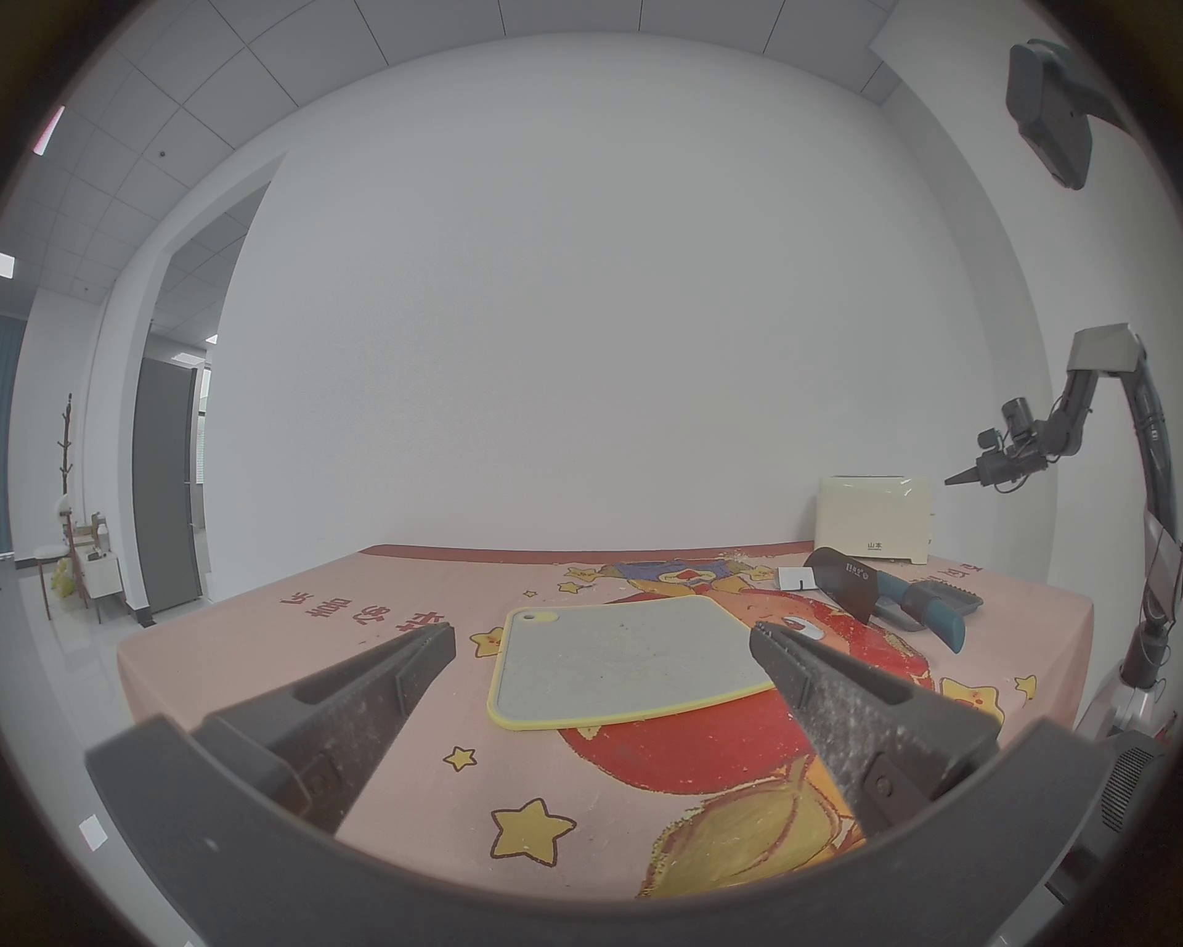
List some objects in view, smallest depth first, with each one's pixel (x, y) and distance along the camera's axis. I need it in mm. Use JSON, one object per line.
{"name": "gray cutting board", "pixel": [599, 664], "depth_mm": 257}
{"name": "white card", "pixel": [794, 578], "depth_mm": 398}

